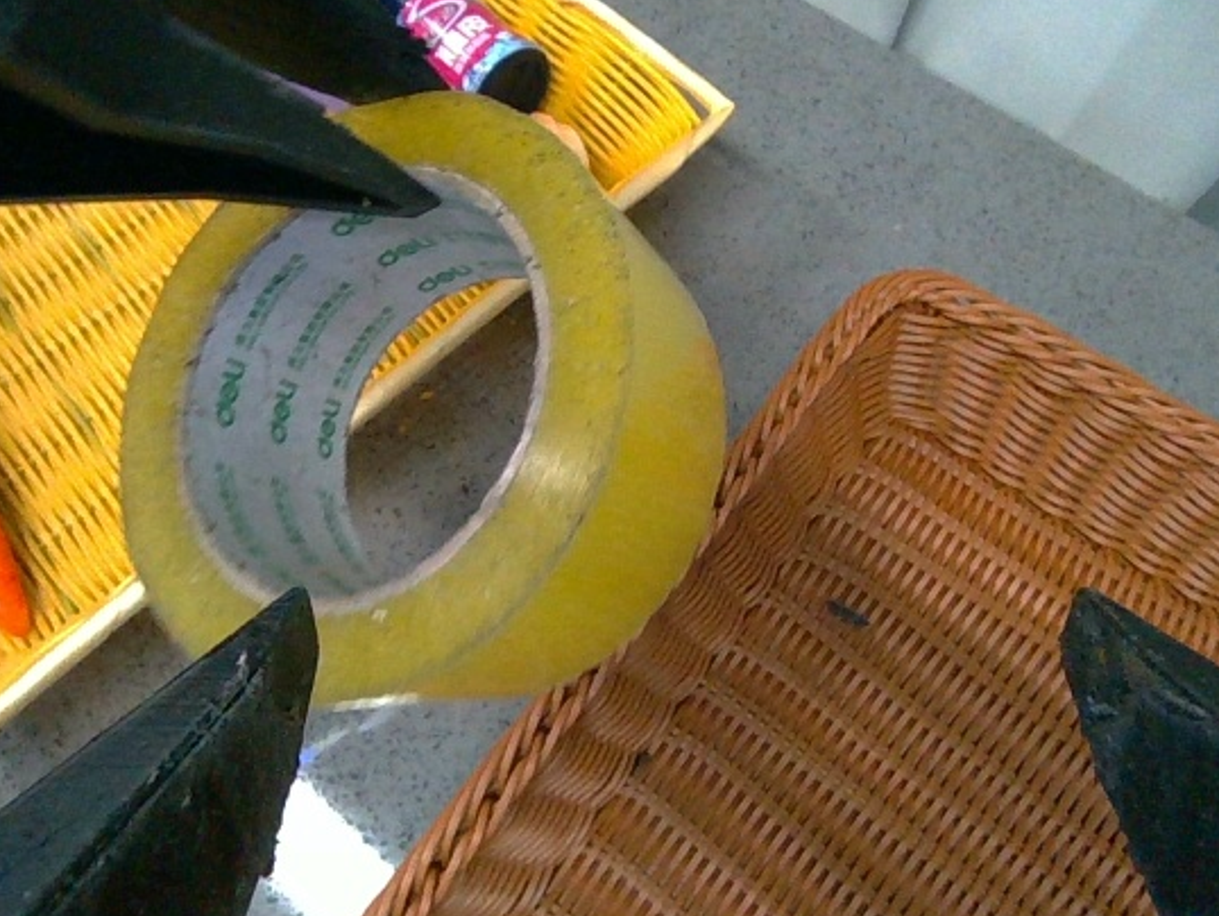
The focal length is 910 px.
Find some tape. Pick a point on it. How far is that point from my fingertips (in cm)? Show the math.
Where the fingertips would meet: at (670, 613), depth ≈ 10.0 cm
Tape: at (284, 307), depth ≈ 18.8 cm
Forward = object depth - fingertip depth = 18.8 - 10.0 = 8.8 cm
Right of the fingertips ≈ -7.4 cm
Down from the fingertips ≈ -4.4 cm
Straight-line distance = sqrt(forward^2 + right^2 + down^2) = sqrt(8.8^2 + (-7.4)^2 + (-4.4)^2) = 12.3 cm
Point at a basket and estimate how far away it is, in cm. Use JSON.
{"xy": [832, 749], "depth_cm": 31.3}
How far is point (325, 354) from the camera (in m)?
0.201
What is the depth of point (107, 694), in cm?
33.7
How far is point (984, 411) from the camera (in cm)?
34.6
